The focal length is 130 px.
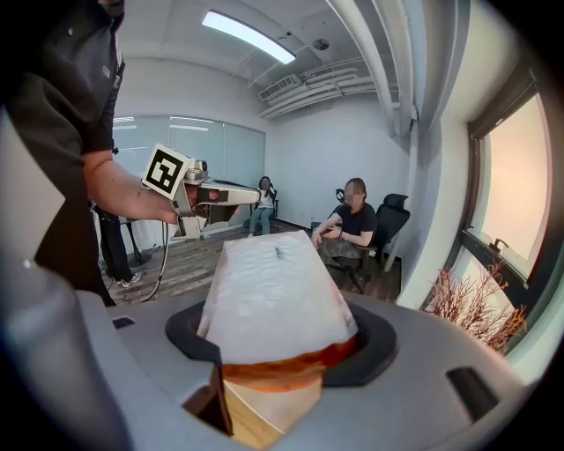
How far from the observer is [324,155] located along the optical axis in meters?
2.362

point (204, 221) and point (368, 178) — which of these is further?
point (368, 178)

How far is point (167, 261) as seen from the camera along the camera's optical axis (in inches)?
65.76

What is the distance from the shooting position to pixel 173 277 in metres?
1.368

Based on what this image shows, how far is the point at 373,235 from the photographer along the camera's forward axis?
1.034 metres

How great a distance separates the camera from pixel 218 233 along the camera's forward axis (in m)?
2.757

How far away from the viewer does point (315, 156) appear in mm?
2504

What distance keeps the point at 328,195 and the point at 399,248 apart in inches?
62.85

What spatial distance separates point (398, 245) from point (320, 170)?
191.2 centimetres

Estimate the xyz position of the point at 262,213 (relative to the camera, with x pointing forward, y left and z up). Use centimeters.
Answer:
(259.5, 39.0, 22.8)

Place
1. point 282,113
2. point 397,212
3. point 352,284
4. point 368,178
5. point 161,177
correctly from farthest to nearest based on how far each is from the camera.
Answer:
1. point 282,113
2. point 368,178
3. point 352,284
4. point 397,212
5. point 161,177

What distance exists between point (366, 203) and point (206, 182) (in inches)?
47.77

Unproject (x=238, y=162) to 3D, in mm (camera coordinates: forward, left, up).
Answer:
(2801, 997, 1437)

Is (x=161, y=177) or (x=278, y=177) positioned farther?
(x=278, y=177)

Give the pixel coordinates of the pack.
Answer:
[275,295]

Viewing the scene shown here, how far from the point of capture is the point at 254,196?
22.2 centimetres

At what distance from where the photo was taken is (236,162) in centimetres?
276.9

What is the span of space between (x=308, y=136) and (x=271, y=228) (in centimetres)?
218.6
